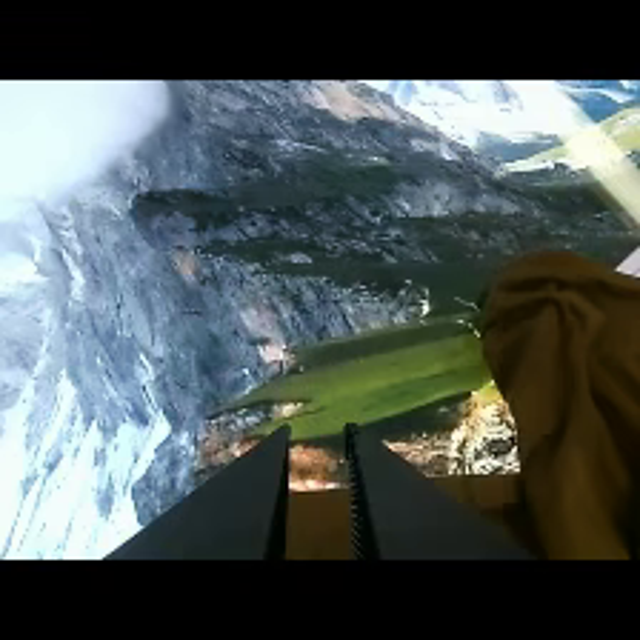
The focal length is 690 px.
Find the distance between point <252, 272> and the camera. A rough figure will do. Point <252, 272> sits about 526 millimeters away.
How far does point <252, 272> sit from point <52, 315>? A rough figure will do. About 152 millimeters.
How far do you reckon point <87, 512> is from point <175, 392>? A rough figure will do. Estimated: 101 millimeters.
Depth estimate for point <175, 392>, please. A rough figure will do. It's 495 millimeters away.
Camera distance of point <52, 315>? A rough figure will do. Depth: 509 millimeters.
